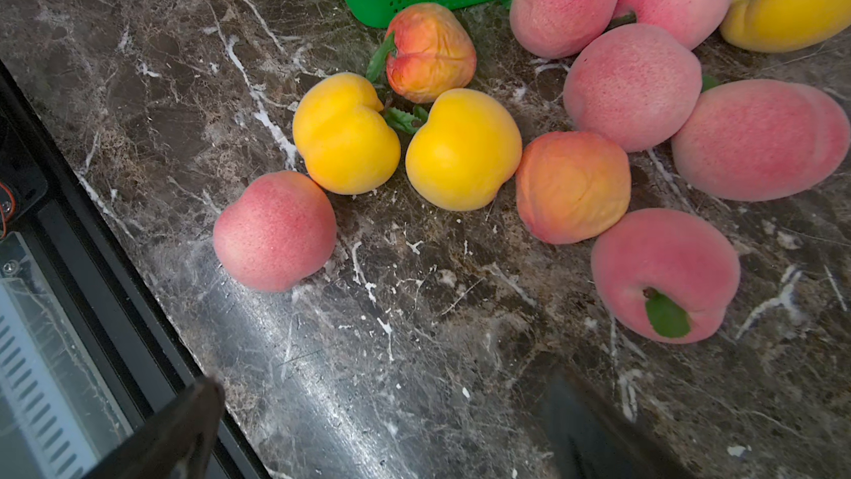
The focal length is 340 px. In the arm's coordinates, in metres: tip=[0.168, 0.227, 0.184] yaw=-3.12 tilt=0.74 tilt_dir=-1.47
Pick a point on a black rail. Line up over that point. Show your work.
Black rail: at (76, 233)
Going straight down, the gripper lands at: (404, 334)
Offset right in the picture ≈ -0.295 m
Offset up in the picture ≈ 0.075 m
Picture right, in the arm's axes = (cos(yaw), sin(yaw)) = (cos(-3.12), sin(-3.12)) = (-1.000, -0.022)
Picture up, in the arm's axes = (-sin(yaw), cos(yaw)) = (0.022, -1.000)
Move = offset right × picture right + offset up × picture up = -0.295 × (-1.000, -0.022) + 0.075 × (0.022, -1.000) = (0.297, -0.069) m
Goal = tip + move = (0.168, 0.227) + (0.297, -0.069) = (0.465, 0.158) m
Distance to move = √(0.297² + (-0.069)²) = 0.305 m
Lined up already (within 0.02 m)? 0.305 ≥ 0.02, so no
